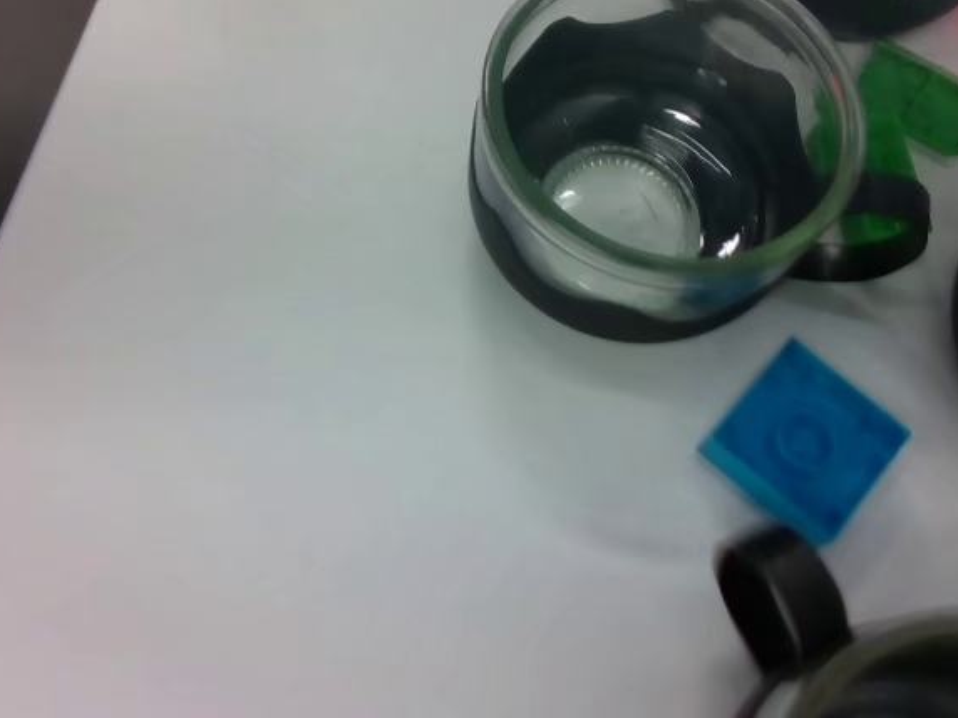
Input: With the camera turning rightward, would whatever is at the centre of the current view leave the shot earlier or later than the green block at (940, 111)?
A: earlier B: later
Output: A: earlier
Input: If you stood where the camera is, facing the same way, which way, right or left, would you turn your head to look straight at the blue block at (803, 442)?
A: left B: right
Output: B: right
